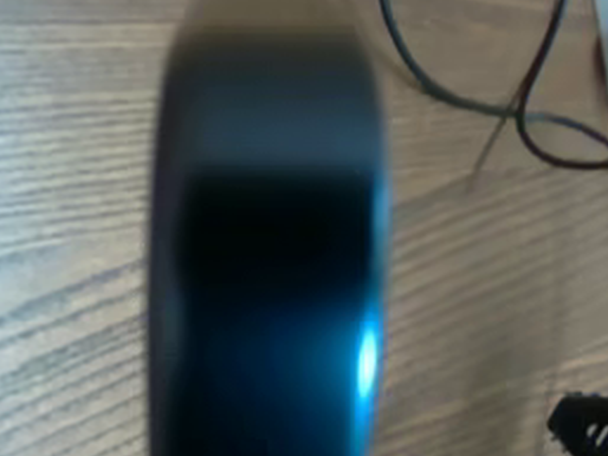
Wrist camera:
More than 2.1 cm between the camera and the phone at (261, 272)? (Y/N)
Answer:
Y
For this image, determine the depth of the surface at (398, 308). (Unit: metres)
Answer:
roughly 0.399 m
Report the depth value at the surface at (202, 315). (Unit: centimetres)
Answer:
roughly 4.7 cm
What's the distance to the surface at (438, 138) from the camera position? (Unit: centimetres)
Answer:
roughly 42.6 cm
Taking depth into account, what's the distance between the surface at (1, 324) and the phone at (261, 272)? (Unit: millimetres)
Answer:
roughly 245 mm
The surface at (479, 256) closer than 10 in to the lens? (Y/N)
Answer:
N
